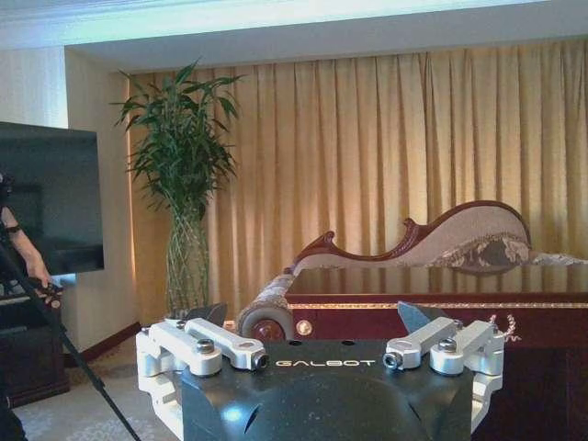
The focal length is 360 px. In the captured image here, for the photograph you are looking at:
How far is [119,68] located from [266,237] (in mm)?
1865

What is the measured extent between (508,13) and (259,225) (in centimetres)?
234.4

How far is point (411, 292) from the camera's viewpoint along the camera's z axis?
1017 millimetres

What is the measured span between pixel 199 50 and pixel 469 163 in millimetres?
2349

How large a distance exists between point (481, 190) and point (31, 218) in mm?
3295

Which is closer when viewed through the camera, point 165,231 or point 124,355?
point 124,355

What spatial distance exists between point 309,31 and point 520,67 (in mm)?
1832

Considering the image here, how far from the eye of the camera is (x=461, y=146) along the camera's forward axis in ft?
9.95

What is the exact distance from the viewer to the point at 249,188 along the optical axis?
10.492 feet

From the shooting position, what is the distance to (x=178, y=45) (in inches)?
102.46

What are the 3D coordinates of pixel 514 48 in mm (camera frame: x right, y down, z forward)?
(1809, -1459, 2961)

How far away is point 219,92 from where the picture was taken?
3.19 meters

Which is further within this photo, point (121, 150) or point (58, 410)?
point (121, 150)

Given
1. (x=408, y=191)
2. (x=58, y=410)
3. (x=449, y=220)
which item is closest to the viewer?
(x=58, y=410)

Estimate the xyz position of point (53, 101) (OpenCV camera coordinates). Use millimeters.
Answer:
(-1698, -867, 2524)

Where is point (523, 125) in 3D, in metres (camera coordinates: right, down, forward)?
(1.887, -0.822, 2.965)

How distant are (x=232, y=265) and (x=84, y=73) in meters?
1.89

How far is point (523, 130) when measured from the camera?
2.97 meters

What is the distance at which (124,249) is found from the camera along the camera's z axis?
10.346 feet

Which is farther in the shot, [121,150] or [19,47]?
[121,150]

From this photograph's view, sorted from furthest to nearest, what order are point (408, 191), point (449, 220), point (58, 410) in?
point (408, 191), point (449, 220), point (58, 410)

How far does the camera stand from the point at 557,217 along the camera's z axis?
2.95 m

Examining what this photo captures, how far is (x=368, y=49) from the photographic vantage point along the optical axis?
2797 millimetres
